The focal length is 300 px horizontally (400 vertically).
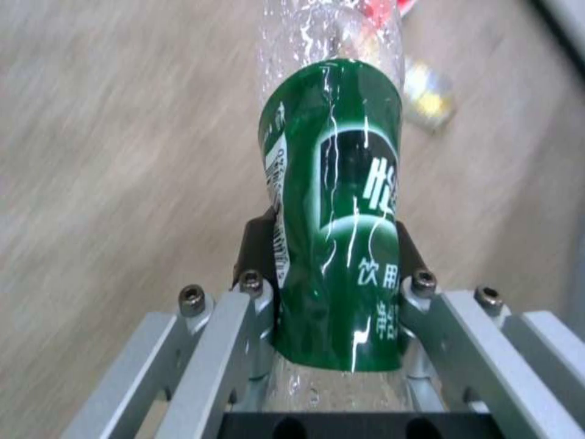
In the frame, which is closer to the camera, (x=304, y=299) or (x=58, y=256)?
(x=304, y=299)

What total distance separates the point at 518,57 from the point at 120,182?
3.169 feet

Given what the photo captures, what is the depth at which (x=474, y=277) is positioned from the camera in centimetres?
42.2

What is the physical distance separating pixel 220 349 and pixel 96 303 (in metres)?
0.195

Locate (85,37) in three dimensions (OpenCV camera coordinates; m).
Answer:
(-0.191, -0.126, 0.271)

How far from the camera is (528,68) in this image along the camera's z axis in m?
0.798

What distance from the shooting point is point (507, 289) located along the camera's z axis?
1.473 feet

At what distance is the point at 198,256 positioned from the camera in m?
0.258

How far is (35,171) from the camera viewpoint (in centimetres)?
22.2

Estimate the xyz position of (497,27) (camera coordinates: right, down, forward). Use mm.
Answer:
(544, -386, 792)

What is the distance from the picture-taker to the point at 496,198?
0.518 m

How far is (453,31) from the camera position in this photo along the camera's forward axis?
65.5cm

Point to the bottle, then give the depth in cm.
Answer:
(332, 207), 9.3 cm

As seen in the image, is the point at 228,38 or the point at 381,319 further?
the point at 228,38

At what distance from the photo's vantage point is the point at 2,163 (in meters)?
0.214

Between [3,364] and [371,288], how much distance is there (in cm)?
23.0

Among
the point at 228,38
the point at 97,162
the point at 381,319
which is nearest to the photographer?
the point at 381,319

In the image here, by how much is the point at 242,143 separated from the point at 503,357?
0.282 metres
